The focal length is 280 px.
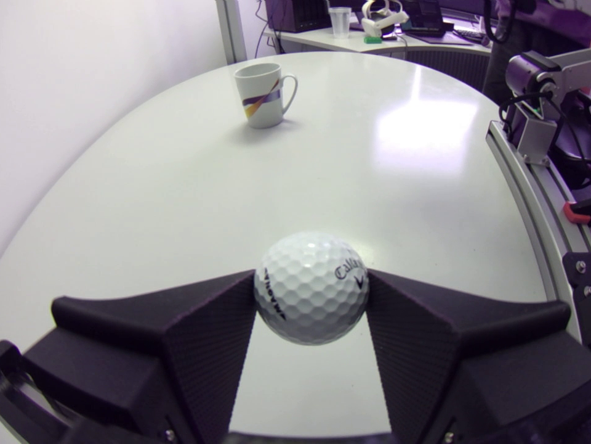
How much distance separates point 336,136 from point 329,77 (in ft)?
0.96

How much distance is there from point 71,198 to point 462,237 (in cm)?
63.6

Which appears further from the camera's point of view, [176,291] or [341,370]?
[341,370]

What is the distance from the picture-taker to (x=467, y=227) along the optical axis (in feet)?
0.90

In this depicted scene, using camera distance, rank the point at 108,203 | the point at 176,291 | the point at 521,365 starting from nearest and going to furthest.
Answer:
the point at 521,365 < the point at 176,291 < the point at 108,203

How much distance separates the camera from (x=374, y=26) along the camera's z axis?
0.83m

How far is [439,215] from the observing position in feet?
0.95

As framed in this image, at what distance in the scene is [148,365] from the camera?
51 millimetres

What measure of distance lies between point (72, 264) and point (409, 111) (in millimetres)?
614

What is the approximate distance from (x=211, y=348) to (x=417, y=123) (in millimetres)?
470

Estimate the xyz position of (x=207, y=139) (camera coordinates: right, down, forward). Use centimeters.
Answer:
(-15.8, -14.5, 46.6)

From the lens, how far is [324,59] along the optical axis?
2.396ft

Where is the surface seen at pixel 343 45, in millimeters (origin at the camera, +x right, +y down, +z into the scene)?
(168, -638, 860)

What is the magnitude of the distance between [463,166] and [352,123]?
0.20 metres

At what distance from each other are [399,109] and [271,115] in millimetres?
238

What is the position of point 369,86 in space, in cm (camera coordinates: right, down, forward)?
(16.3, -29.9, 55.4)

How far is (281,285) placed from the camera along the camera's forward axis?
0.375ft

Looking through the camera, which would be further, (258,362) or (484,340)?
(258,362)

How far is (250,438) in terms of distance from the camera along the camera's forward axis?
0.17m

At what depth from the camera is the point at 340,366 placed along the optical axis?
20.1 cm

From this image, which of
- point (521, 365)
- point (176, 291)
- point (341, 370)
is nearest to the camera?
point (521, 365)

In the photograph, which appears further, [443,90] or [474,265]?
[443,90]

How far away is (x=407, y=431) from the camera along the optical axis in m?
0.07
